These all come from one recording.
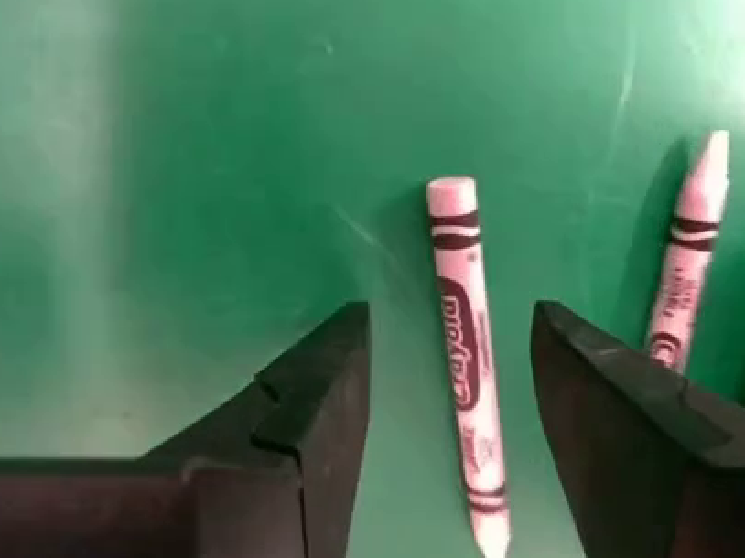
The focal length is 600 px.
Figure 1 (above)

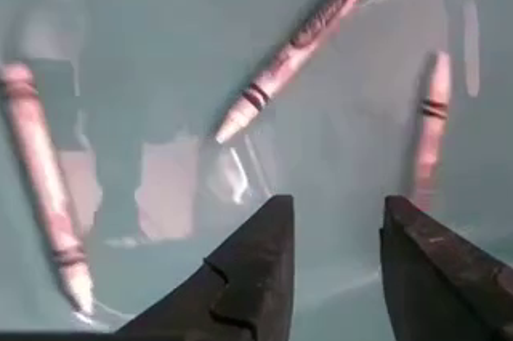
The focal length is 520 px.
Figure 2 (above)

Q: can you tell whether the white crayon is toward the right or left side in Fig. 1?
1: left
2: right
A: 2
